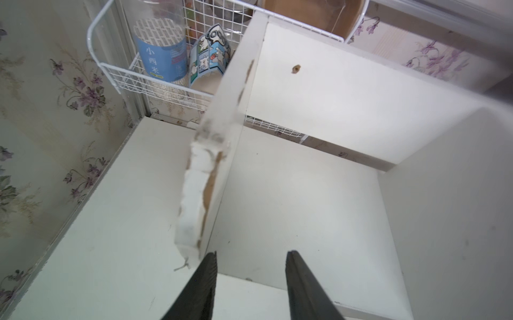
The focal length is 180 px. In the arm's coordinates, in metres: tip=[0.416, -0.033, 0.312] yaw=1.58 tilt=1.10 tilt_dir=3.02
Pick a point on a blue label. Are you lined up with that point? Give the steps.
Blue label: at (164, 60)
Going straight down, the gripper lands at: (235, 269)
Gap right in the picture ≈ -0.103 m
Gap up in the picture ≈ 0.205 m
Picture right, in the arm's axes = (cos(yaw), sin(yaw)) = (cos(1.58), sin(1.58)) = (-0.009, 1.000)
Picture up, in the arm's axes = (-sin(yaw), cos(yaw)) = (-1.000, -0.009)
Move = gap right × picture right + gap up × picture up = -0.103 × (-0.009, 1.000) + 0.205 × (-1.000, -0.009) = (-0.204, -0.105) m
Target = tip + move = (0.416, -0.033) + (-0.204, -0.105) = (0.212, -0.138) m
Length of the move = √((-0.204)² + (-0.105)²) = 0.229 m
Lined up (within 0.02 m)? 0.229 ≥ 0.02, so no
